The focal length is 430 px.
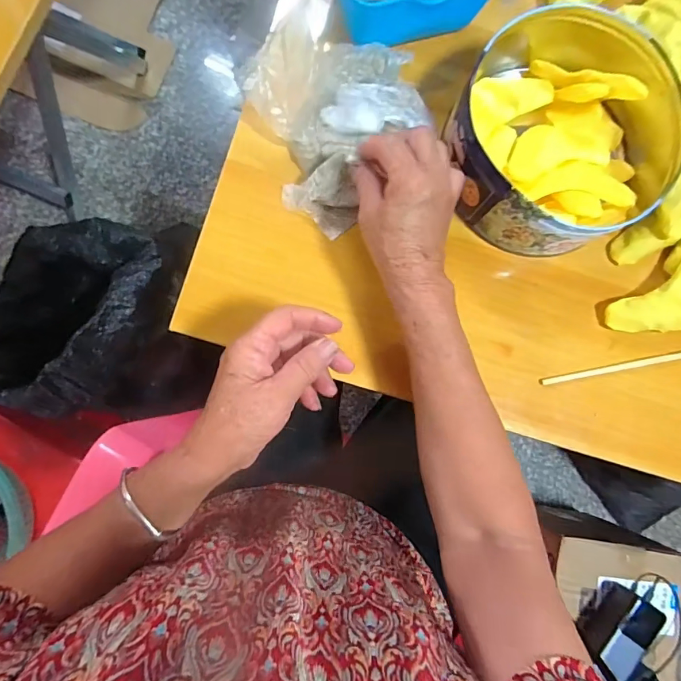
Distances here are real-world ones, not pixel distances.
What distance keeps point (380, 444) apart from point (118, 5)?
1.077m

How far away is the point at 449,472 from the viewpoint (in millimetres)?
320

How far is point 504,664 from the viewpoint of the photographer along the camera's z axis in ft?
0.762

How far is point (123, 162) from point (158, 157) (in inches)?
2.88

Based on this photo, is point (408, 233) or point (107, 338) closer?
point (408, 233)

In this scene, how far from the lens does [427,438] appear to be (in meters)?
0.336

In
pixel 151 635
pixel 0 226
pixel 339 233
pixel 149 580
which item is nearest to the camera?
pixel 151 635

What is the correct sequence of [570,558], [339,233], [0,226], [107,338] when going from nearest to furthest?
[339,233], [107,338], [570,558], [0,226]

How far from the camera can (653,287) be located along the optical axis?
1.417 ft

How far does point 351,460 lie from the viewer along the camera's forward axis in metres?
0.571

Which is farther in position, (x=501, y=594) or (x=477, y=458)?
(x=477, y=458)

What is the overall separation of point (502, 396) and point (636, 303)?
155 millimetres

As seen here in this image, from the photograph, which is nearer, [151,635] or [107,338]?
[151,635]

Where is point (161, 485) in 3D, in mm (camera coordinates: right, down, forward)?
(-117, 96, 275)

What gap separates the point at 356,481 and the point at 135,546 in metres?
0.331

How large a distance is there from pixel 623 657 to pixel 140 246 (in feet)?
2.808

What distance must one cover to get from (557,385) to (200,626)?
14.07 inches

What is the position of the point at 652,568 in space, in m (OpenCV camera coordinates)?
(0.470, 0.346, 0.645)

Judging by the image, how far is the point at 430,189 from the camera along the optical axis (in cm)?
32.1

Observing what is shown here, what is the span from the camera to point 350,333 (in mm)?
402

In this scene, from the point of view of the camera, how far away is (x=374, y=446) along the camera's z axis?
22.41 inches

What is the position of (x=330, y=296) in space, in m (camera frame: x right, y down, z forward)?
(-0.010, -0.039, 0.404)

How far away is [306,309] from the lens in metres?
0.309
